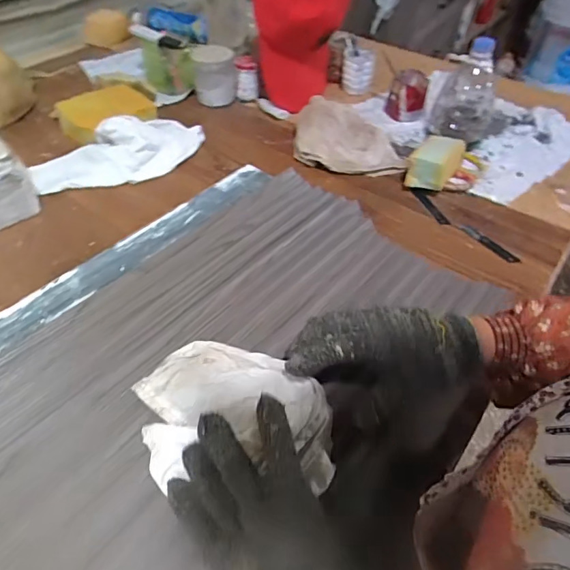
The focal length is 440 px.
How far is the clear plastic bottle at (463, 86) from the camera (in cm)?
77.3
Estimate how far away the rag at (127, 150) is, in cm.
72.7
